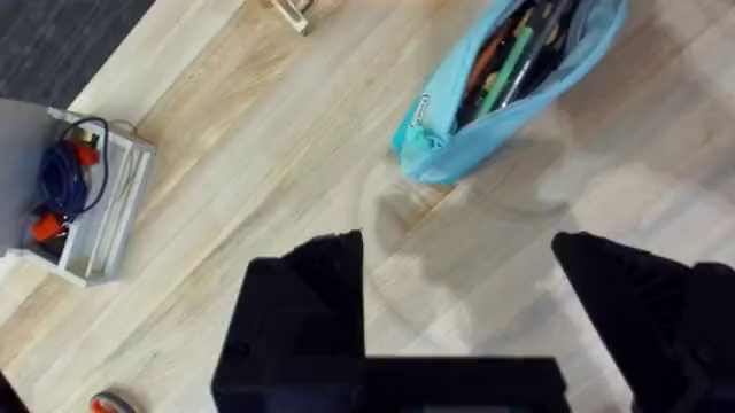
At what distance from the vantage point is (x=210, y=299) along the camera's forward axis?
0.502 meters

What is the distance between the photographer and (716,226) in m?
0.386

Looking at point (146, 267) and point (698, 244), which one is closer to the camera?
point (698, 244)

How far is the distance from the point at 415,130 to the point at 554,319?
0.238m

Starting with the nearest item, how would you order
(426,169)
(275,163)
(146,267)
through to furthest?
(426,169), (275,163), (146,267)

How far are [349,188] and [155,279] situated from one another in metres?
0.271

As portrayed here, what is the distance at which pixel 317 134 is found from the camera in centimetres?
46.4

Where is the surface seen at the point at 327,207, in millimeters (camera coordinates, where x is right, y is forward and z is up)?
(-41, 465, 4)

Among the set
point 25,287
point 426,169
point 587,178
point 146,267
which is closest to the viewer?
point 426,169

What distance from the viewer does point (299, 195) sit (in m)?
0.472

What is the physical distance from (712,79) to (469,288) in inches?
11.58

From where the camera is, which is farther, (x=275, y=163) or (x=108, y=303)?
(x=108, y=303)

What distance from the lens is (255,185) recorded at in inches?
19.01

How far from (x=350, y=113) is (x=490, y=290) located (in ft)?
0.786

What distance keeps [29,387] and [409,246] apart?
552mm

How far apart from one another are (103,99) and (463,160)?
1.470 ft

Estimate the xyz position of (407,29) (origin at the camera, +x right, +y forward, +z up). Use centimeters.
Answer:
(4.5, 43.8, 19.0)

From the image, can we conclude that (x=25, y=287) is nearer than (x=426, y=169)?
No

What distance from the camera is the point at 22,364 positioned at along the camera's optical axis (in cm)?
56.7

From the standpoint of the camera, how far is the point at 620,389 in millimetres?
409

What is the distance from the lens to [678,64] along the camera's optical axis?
38.7cm

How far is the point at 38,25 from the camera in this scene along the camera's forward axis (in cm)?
159.9

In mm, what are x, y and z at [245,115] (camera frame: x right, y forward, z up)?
(-137, 482, 110)
